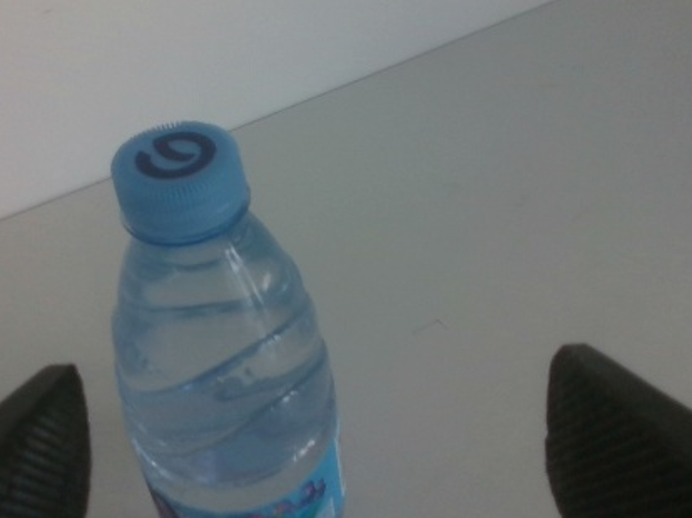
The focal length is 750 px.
end effector lateral offset to the bottle - 2.6 cm left.
fingers to the bottle forward along the gripper's pointing direction - 8.6 cm.
